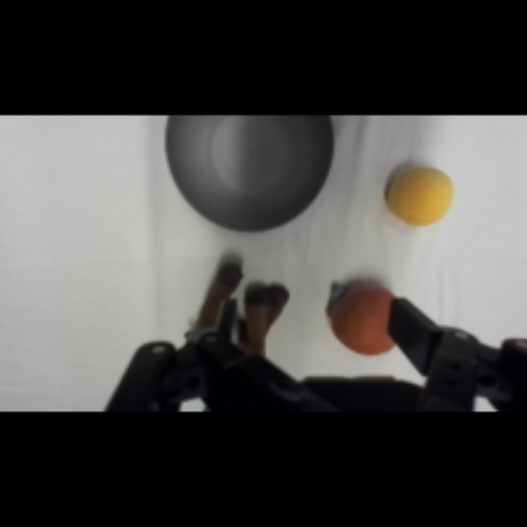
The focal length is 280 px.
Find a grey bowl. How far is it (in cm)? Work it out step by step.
Location: (243, 172)
Edges: (172, 172), (328, 172)
Size in the image = 328 − 172 = 156 px
True size ≈ 18.9 cm
Depth = focal length × true size ÷ size in the image = 280 × 18.9 ÷ 156 = 33.9 cm
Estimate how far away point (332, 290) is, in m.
0.407
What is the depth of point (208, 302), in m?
0.383
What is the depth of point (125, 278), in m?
0.401
